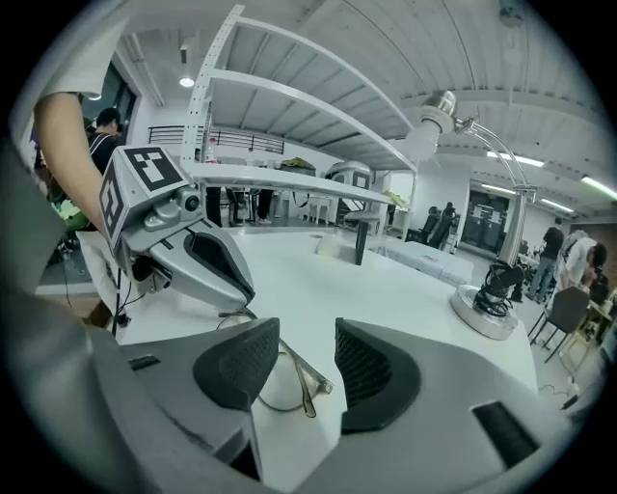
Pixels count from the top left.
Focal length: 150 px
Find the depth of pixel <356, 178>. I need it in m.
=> Roughly 1.071 m.
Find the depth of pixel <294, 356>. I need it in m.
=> Roughly 0.127 m.
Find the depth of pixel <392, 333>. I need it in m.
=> Roughly 0.073 m.
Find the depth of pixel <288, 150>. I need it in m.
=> Roughly 4.491 m.
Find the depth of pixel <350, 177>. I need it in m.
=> Roughly 1.043 m.
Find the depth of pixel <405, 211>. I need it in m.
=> Roughly 4.061 m.
